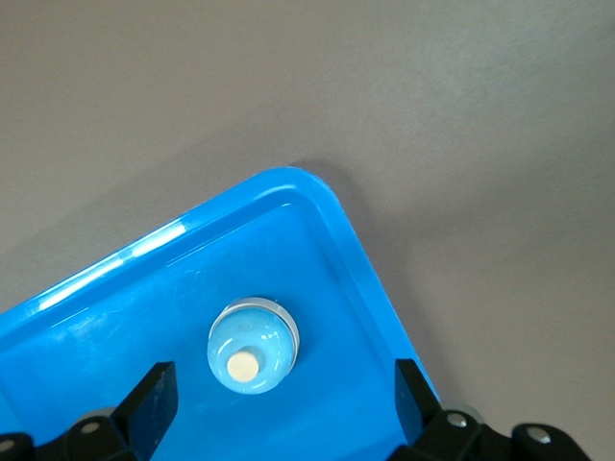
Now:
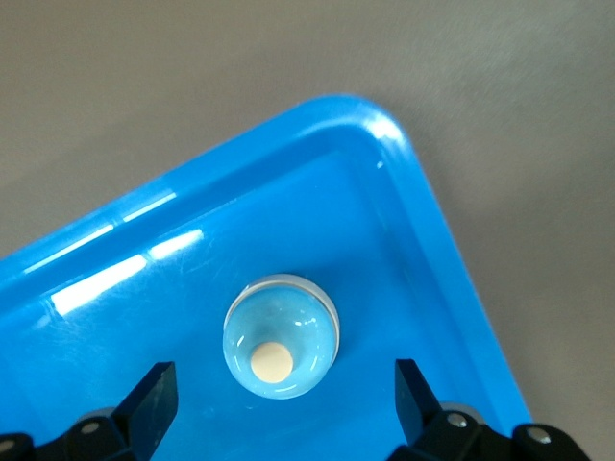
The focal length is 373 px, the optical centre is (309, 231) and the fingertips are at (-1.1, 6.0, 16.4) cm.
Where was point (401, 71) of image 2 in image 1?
[335, 140]
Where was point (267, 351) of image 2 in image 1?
[239, 358]
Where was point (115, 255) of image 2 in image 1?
[124, 286]
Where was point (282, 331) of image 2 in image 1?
[251, 343]
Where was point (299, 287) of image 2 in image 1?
[264, 308]
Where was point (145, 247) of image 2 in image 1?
[147, 278]
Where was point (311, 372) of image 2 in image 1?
[275, 372]
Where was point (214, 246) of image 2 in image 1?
[199, 276]
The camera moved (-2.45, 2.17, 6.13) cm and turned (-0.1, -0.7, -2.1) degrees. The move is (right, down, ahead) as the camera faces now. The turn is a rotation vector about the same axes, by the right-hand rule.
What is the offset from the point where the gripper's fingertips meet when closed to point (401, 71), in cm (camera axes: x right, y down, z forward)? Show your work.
In image 1: (335, 140)
Lens distortion: small
Without the rotation = (335, 140) rotated by (0.1, 0.7, 2.1) degrees = (343, 140)
Parallax in y = 140 − 71 = 69 px
Pixels from centre = 140 − 231 = -91 px
Depth = (focal length × move down − pixels from centre × move ahead) / parallax = (373 × 2.17 − (-91) × 6.13) / 69 = (809.41 − (-557.83)) / 69 = 1367.24 / 69 = 19.8 cm
Right of the camera = (x − centre x) × depth / focal length = (401 − 309) × 19.8 / 373 = 4.9 cm
Down from the camera = (y − centre y) × depth / focal length = (71 − 231) × 19.8 / 373 = -8.5 cm
Offset = (right, down, depth) − fingertips = (4.9, -8.5, 19.8) − (-1.1, 6.0, 16.4) = (6.0, -14.5, 3.4) cm
If I closed now, would that point be between the fingertips? no
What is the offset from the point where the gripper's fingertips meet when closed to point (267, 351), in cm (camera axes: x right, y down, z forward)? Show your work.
In image 1: (239, 358)
Lens distortion: small
Without the rotation = (239, 358) rotated by (0.1, 0.7, 2.1) degrees = (239, 354)
Parallax in x = 239 − 267 = -28 px
Pixels from centre = 239 − 309 = -70 px
Depth = (focal length × move right − pixels from centre × move ahead) / parallax = (373 × (-2.45) − (-70) × 6.13) / (-28) = (-913.85 − (-429.1)) / (-28) = -484.75 / (-28) = 17.3 cm
Right of the camera = (x − centre x) × depth / focal length = (267 − 309) × 17.3 / 373 = -1.9 cm
Down from the camera = (y − centre y) × depth / focal length = (351 − 231) × 17.3 / 373 = 5.6 cm
Offset = (right, down, depth) − fingertips = (-1.9, 5.6, 17.3) − (-1.1, 6.0, 16.4) = (-0.8, -0.4, 0.9) cm
If I closed now, would that point be between the fingertips? maybe
